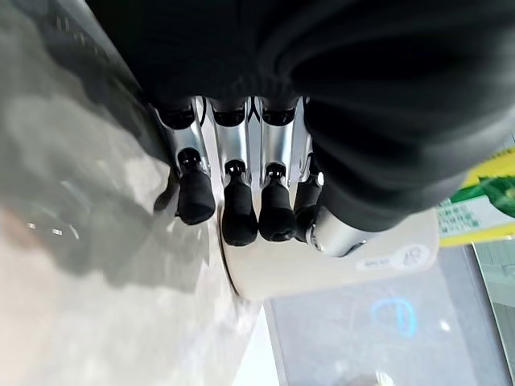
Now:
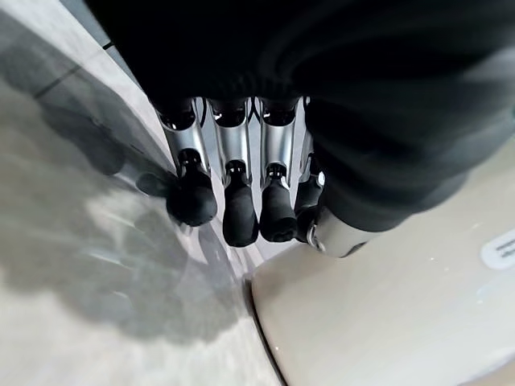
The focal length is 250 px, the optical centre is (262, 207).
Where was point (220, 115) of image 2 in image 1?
on the gripper
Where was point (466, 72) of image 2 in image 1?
on the gripper
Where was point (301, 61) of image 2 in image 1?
on the gripper
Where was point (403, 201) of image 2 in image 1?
on the gripper
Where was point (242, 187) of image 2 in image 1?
on the gripper
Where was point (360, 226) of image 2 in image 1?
on the gripper
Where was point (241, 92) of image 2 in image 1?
on the gripper
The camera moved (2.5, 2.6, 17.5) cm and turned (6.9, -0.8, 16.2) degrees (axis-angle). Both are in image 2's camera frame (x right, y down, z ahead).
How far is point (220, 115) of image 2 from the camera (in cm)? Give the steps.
Match in image 1: it moves with the camera, so can't triangulate
Estimated depth ≈ 12.0 cm
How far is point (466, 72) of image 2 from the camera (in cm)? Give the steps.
Match in image 1: it moves with the camera, so can't triangulate
Estimated depth ≈ 4.0 cm
